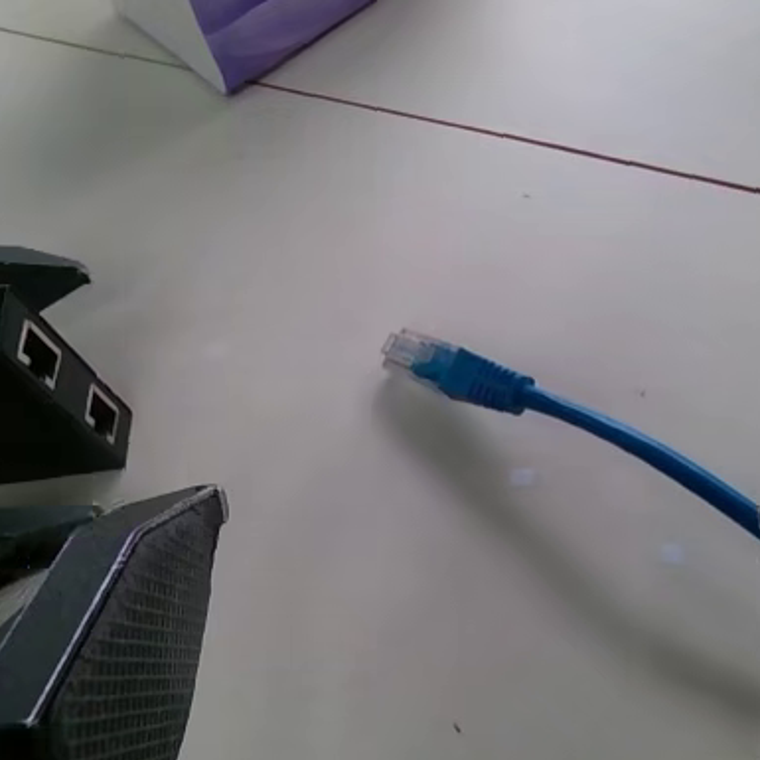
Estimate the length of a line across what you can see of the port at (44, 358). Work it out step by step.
Physical size ≈ 1.2 cm
Opposite edges: (21, 338), (59, 372)
Size in the image = √((59 − 21)² + (372 − 338)²) = 51 px
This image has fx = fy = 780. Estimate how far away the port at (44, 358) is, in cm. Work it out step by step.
Distance from the camera = focal length × physical size / size in the image = 780 × 1.2 / 51 = 18.4 cm
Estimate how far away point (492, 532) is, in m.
0.171
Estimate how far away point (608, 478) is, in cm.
17.1
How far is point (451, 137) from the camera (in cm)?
25.1
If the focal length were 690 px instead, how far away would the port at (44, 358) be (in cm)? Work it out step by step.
Distance from the camera = focal length × physical size / size in the image = 690 × 1.2 / 51 = 16.2 cm
